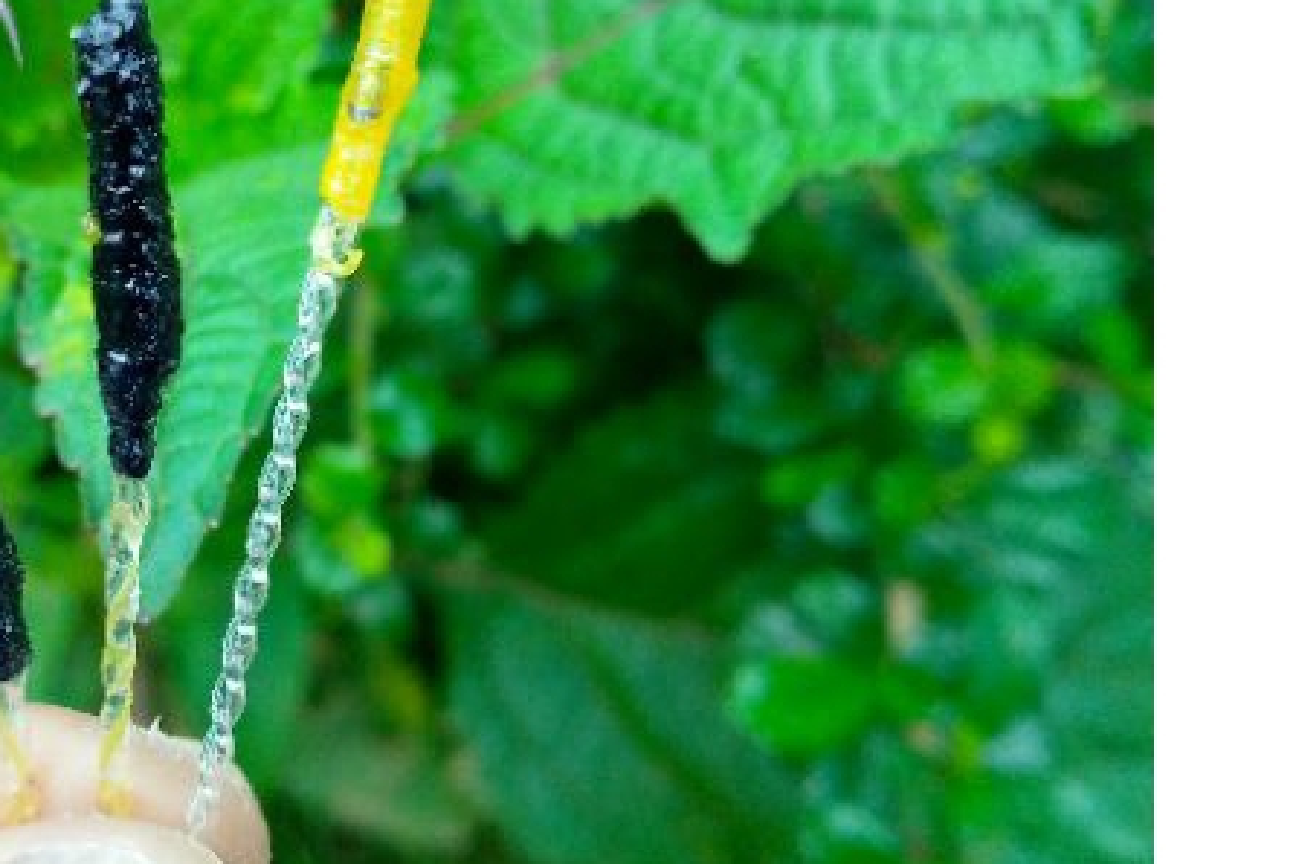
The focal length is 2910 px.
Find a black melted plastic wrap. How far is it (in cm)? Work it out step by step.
Pixel: (129, 230)
Endpoints: (117, 4), (140, 474)
Size in the image = √((140 - 117)² + (474 - 4)²) = 471 px
True size ≈ 2.3 cm
Depth = focal length · true size / size in the image = 2910 · 2.3 / 471 = 14.2 cm
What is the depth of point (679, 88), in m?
0.20
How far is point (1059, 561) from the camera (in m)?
0.22
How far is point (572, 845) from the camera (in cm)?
23.7
